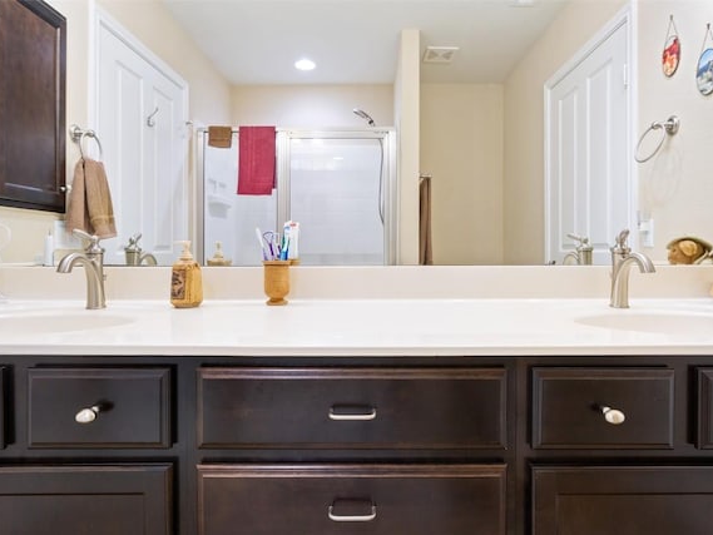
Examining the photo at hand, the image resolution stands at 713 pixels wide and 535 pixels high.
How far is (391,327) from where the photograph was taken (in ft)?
2.85

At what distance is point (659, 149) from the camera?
4.17ft

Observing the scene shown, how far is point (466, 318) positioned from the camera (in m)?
1.00

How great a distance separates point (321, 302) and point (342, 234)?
0.22 metres

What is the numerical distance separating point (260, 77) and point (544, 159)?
36.5 inches

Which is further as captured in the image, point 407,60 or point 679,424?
point 407,60

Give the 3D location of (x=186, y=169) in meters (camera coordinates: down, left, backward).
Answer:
(-0.30, 0.53, -1.24)

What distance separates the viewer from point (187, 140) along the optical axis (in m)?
1.24

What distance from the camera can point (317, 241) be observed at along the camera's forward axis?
1255 millimetres

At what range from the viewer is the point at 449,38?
126 cm

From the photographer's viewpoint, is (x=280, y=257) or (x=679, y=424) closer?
(x=679, y=424)

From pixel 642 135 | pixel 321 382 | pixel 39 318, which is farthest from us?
pixel 642 135

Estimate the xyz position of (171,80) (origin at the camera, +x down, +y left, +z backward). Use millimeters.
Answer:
(-584, 580, -1253)

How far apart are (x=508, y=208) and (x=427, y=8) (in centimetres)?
67

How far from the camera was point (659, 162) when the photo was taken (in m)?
1.27

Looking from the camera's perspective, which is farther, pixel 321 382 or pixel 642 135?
pixel 642 135

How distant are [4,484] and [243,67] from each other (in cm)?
116

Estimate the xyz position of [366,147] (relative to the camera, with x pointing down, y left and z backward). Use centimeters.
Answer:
(-37, -3, -125)

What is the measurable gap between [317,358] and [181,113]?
0.96 meters

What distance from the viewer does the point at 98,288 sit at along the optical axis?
1127mm

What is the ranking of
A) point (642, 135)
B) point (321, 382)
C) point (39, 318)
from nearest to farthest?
point (321, 382) → point (39, 318) → point (642, 135)

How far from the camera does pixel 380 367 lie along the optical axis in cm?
70

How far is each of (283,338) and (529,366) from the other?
43 cm
